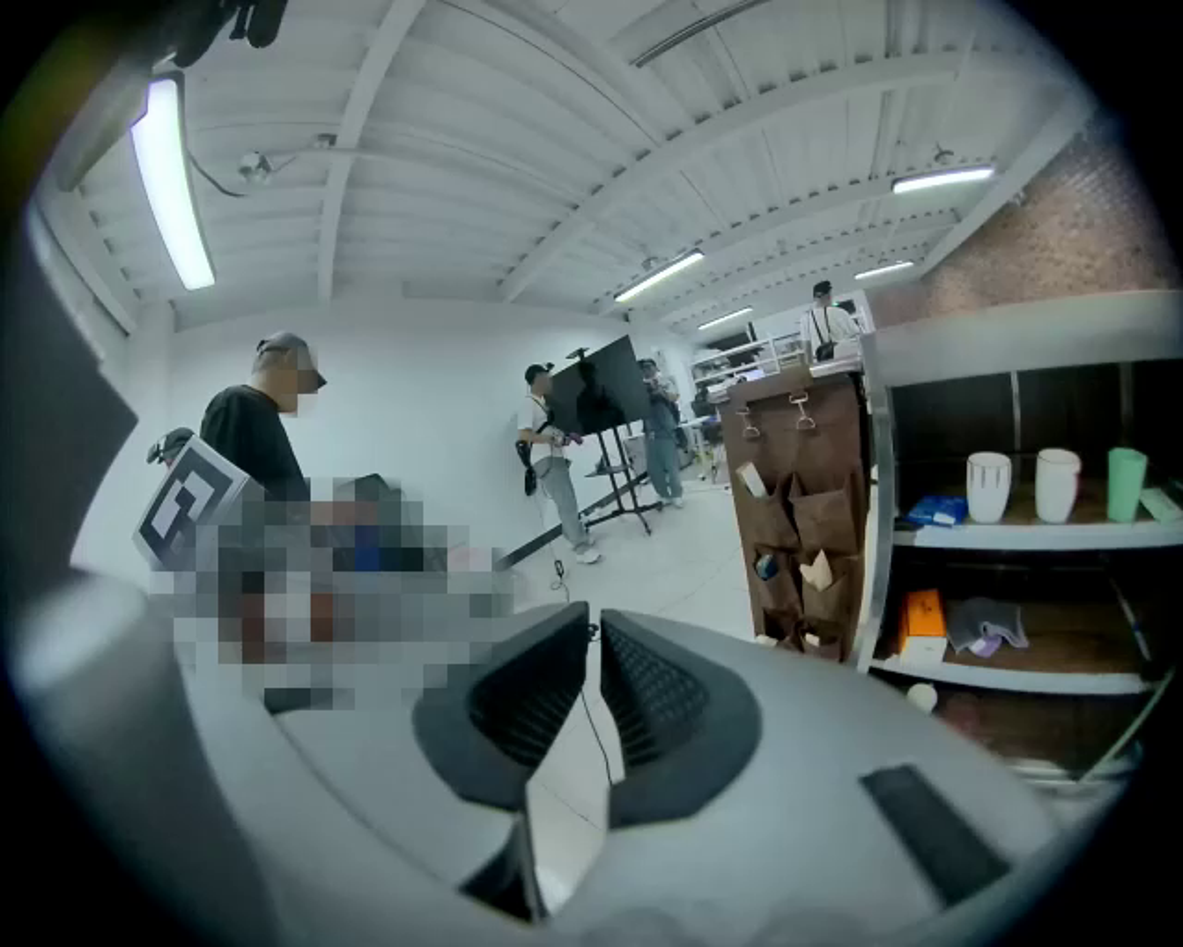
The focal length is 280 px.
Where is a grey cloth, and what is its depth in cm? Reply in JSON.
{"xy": [658, 448], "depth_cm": 273.1}
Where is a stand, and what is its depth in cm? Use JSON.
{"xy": [638, 511], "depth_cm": 264.9}
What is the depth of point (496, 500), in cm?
248.1
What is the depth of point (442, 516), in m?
2.14
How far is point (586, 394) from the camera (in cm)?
247.3
